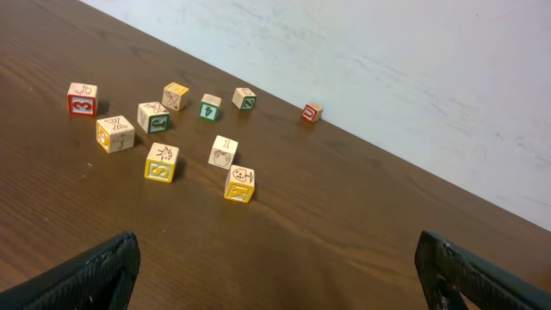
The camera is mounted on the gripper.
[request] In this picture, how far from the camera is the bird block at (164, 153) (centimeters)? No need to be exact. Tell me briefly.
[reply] The bird block at (164, 153) lies at roughly 31 cm from the camera.
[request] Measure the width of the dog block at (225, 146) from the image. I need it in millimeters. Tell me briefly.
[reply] Side to side, the width of the dog block at (225, 146) is about 31 mm.
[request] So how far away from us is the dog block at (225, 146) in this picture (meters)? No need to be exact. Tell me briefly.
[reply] The depth of the dog block at (225, 146) is 0.36 m.
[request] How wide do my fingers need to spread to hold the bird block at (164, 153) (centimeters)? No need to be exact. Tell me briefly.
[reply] A grasp on the bird block at (164, 153) requires a jaw opening of about 3 cm.
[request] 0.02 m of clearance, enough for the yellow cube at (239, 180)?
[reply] No
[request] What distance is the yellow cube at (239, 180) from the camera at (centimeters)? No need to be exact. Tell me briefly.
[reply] The range from the camera to the yellow cube at (239, 180) is 32 cm.
